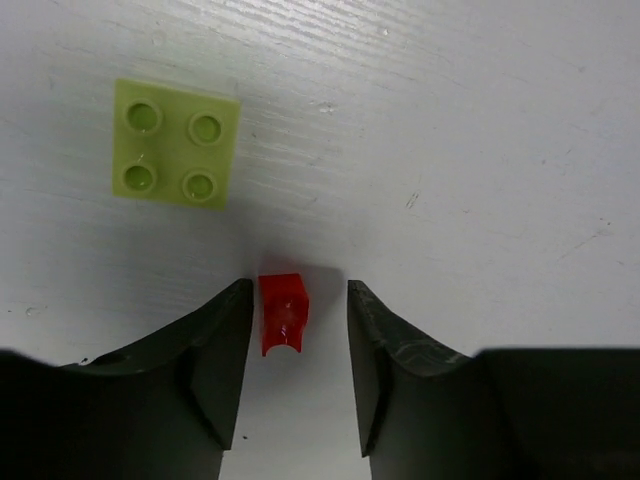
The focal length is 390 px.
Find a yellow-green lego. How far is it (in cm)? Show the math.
Pixel: (174, 135)
Edges: (114, 136), (233, 154)
Size in the image = sqrt((233 - 114)^2 + (154 - 136)^2) = 120 px
True size: about 3.1 cm
Depth = focal length * true size / size in the image = 390 * 3.1 / 120 = 10.1 cm
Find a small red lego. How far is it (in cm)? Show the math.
Pixel: (285, 299)
Edges: (283, 275), (286, 344)
Size in the image = sqrt((286 - 283)^2 + (344 - 275)^2) = 69 px
True size: about 2.6 cm
Depth = focal length * true size / size in the image = 390 * 2.6 / 69 = 14.7 cm
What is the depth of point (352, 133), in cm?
13.6
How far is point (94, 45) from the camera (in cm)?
10.9
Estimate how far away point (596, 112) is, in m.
0.153
